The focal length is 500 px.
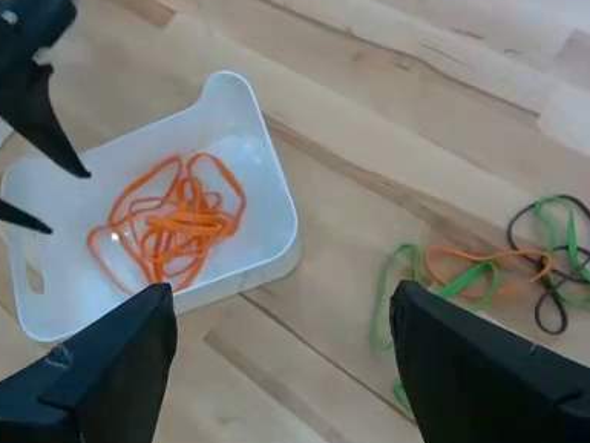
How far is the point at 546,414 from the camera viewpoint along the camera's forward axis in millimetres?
65

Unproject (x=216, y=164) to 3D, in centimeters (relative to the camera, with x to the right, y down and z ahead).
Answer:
(-6.4, -4.6, 40.4)

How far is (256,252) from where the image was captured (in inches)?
14.81

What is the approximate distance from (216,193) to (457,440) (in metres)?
0.329

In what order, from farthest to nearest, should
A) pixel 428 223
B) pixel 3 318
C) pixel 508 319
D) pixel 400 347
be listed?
1. pixel 3 318
2. pixel 428 223
3. pixel 508 319
4. pixel 400 347

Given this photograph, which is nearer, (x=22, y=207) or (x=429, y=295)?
(x=429, y=295)

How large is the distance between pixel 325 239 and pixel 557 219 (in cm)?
15.6

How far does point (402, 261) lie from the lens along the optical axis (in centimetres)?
36.4

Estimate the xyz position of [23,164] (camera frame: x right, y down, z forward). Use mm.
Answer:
(-213, -45, 374)

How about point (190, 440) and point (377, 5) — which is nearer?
point (190, 440)

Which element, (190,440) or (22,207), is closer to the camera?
(190,440)

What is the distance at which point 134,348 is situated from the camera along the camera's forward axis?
0.244 ft

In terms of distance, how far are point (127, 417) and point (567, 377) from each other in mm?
62

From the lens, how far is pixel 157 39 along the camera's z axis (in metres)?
0.455

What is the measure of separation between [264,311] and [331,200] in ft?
0.322

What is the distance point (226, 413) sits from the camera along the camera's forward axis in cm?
35.2

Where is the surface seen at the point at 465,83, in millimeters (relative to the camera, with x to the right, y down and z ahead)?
(128, -105, 395)

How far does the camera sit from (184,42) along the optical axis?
1.475 ft

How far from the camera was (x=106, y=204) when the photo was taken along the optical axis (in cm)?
41.2

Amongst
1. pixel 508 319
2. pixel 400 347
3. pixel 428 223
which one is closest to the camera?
pixel 400 347

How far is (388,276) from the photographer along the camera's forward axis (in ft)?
1.189

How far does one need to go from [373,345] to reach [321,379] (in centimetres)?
4.3

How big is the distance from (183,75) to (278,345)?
249mm
